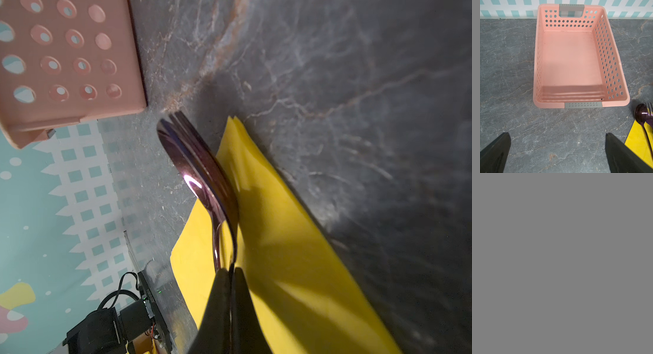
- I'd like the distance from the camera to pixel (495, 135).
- ~23.5 centimetres
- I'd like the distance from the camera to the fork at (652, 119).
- ~30.0 centimetres
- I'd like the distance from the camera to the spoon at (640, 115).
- ~29.2 centimetres
